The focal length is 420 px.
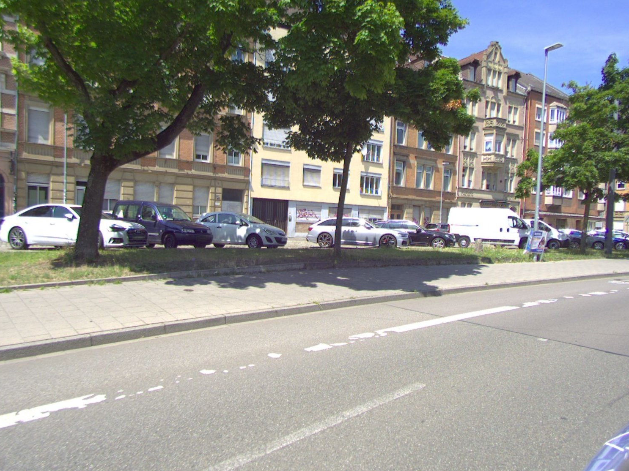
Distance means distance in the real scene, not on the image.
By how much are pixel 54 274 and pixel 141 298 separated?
231 cm

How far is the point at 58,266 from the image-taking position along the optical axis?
8316 mm

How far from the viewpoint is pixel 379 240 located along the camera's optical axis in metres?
19.1

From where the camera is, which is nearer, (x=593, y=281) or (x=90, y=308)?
(x=90, y=308)

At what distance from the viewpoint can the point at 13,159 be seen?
68.6 ft

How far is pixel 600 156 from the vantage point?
72.5 feet

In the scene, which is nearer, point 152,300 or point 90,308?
point 90,308

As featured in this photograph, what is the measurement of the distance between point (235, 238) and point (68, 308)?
980 cm

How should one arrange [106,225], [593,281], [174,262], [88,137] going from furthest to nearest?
[593,281]
[106,225]
[174,262]
[88,137]

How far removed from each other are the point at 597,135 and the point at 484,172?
81.9ft

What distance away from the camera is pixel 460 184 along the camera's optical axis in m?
43.1

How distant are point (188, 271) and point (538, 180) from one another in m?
19.1

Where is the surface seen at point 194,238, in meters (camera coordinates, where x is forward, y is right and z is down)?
(13.98, -4.09, 0.11)

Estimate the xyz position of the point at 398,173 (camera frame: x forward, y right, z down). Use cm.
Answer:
(3902, 760, -543)

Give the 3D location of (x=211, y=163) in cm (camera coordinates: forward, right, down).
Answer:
(2751, -685, -464)

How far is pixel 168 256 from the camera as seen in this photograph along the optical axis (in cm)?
1072

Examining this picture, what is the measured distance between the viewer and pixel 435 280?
11.3 meters

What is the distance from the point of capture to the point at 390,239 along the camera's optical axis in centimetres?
1901

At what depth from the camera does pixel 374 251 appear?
1619 cm

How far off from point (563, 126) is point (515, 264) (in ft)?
28.2

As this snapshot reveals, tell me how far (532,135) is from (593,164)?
31.3m

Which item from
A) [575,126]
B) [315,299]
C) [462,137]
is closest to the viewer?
[315,299]

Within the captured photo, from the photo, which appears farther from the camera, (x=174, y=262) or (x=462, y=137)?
(x=462, y=137)
